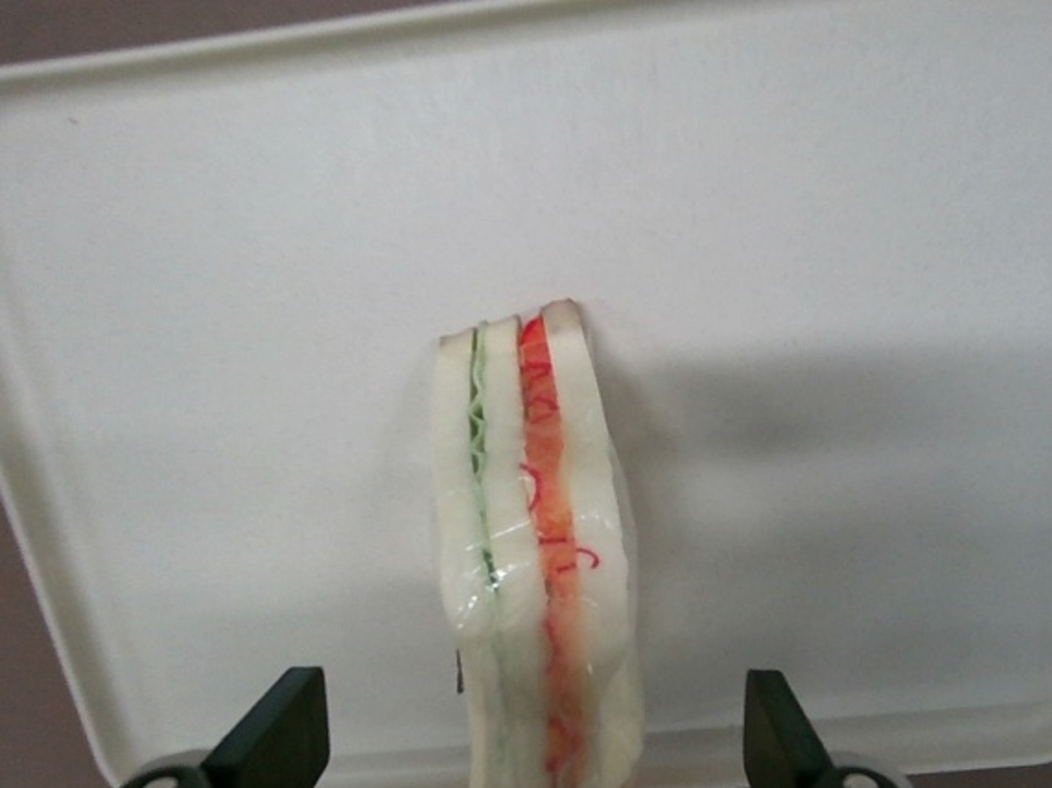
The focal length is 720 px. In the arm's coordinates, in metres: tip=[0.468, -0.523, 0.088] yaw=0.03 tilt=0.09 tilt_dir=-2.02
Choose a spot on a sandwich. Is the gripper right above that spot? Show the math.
Sandwich: at (535, 551)
Going straight down, the gripper lands at: (546, 654)
Gap right in the picture ≈ -0.003 m
Gap up in the picture ≈ 0.023 m
Picture right, in the arm's axes = (cos(yaw), sin(yaw)) = (cos(0.03), sin(0.03)) = (1.000, 0.030)
Picture up, in the arm's axes = (-sin(yaw), cos(yaw)) = (-0.030, 1.000)
Move = gap right × picture right + gap up × picture up = -0.003 × (1.000, 0.030) + 0.023 × (-0.030, 1.000) = (-0.004, 0.023) m
Target = tip + move = (0.468, -0.523) + (-0.004, 0.023) = (0.464, -0.500) m
Distance to move = √((-0.004)² + 0.023²) = 0.023 m
Lined up (within 0.02 m)? 0.023 ≥ 0.02, so no
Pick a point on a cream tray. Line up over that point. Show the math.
Cream tray: at (885, 278)
Going straight down, the gripper lands at: (546, 654)
Gap right in the picture ≈ 0.101 m
Gap up in the picture ≈ 0.088 m
Picture right, in the arm's axes = (cos(yaw), sin(yaw)) = (cos(0.03), sin(0.03)) = (1.000, 0.030)
Picture up, in the arm's axes = (-sin(yaw), cos(yaw)) = (-0.030, 1.000)
Move = gap right × picture right + gap up × picture up = 0.101 × (1.000, 0.030) + 0.088 × (-0.030, 1.000) = (0.098, 0.091) m
Target = tip + move = (0.468, -0.523) + (0.098, 0.091) = (0.566, -0.432) m
Distance to move = √(0.098² + 0.091²) = 0.134 m
Lined up already (within 0.02 m)? 0.134 ≥ 0.02, so no
